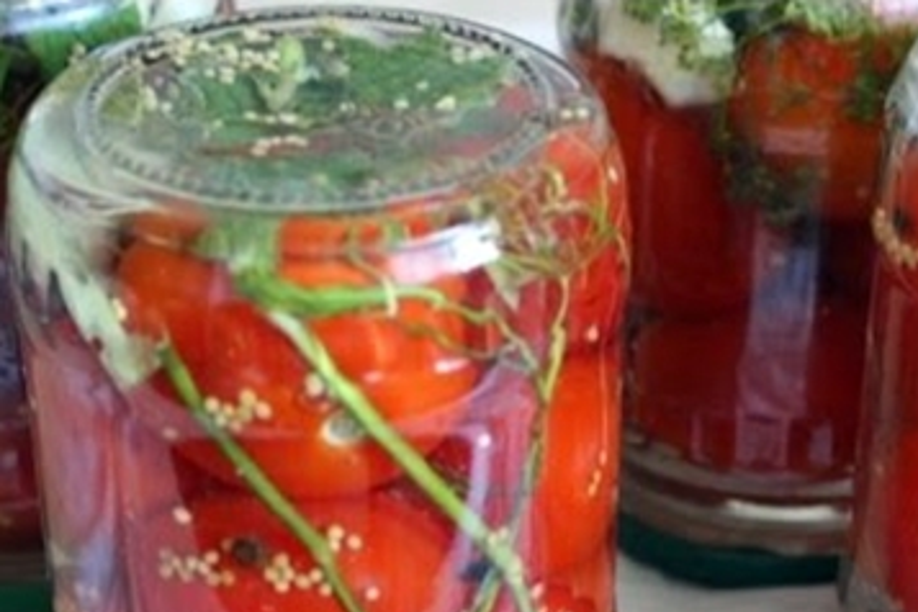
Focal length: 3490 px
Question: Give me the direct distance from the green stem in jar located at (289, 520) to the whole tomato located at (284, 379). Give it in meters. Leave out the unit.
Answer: 0.025

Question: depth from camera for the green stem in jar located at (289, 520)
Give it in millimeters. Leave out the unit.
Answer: 565

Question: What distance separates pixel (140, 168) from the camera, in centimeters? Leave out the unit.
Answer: 56.8

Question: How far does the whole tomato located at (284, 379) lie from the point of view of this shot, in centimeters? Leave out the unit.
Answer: 55.4

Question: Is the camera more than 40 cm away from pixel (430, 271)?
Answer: Yes.

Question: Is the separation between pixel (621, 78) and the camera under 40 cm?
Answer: No.

